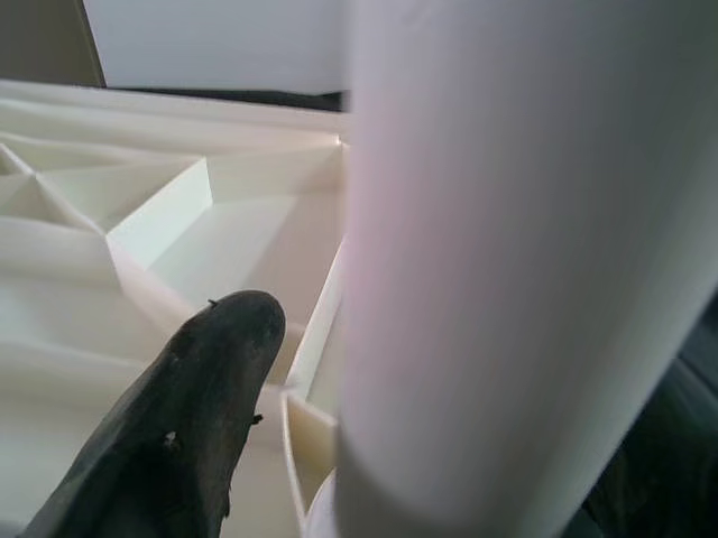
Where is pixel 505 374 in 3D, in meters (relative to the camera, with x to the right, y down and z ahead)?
(0.016, 0.012, 0.049)

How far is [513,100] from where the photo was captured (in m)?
0.043

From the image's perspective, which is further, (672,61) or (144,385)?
(144,385)

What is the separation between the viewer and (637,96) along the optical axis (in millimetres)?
40

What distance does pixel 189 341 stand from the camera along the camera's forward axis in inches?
2.88

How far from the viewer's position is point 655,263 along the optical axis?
0.151 ft

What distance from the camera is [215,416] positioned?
66 mm

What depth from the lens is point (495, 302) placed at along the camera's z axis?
48mm

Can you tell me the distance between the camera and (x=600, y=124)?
0.134 feet

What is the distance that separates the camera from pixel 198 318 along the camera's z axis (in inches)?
3.20

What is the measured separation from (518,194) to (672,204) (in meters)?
0.015

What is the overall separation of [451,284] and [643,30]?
0.093 feet

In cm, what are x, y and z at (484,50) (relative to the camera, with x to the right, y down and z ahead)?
(1.2, -2.0, 4.3)

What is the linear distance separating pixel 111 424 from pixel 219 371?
16 millimetres

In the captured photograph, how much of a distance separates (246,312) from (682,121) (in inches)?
2.74

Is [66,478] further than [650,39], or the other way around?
[66,478]

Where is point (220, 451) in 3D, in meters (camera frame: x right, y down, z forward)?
(-0.020, 0.027, 0.065)

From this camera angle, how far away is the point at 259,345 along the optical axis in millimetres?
81

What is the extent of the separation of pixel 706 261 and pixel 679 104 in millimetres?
19
